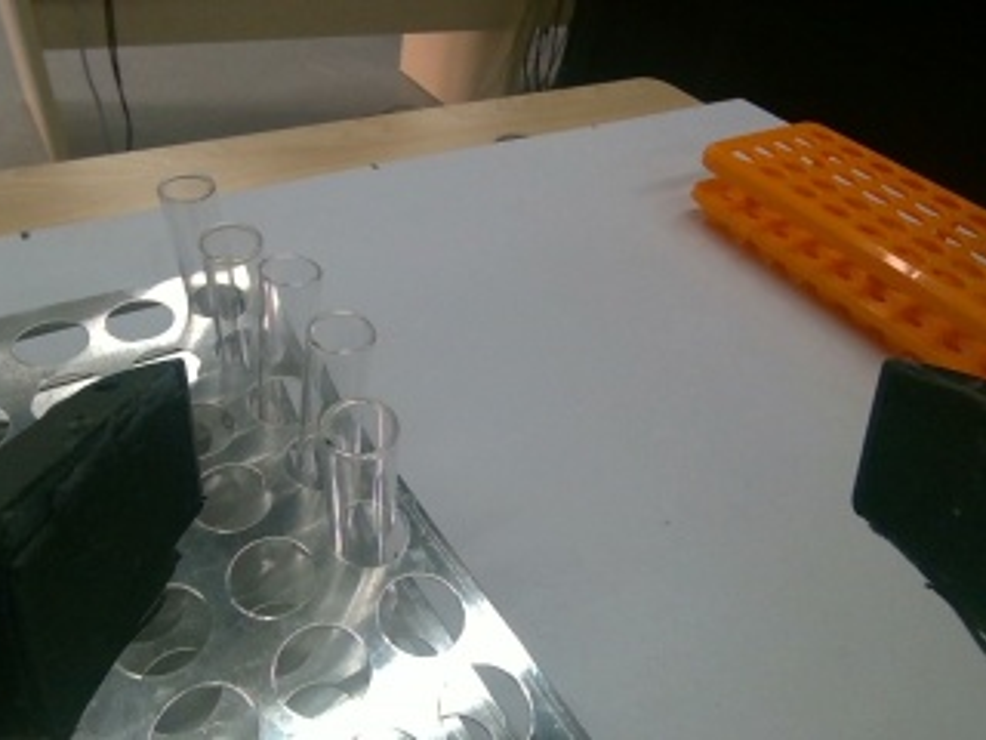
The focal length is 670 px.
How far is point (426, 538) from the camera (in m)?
0.158
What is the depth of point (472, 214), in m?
0.404
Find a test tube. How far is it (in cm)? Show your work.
Location: (232, 238)
Opposite edges: (231, 223), (231, 396)
Size in pixels = 396 - 223 = 173 px
True size ≈ 4.6 cm
Depth = focal length * true size / size in pixels = 670 * 4.6 / 173 = 17.8 cm
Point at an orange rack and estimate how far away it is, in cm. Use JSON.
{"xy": [975, 300], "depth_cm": 32.9}
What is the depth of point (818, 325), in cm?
37.6
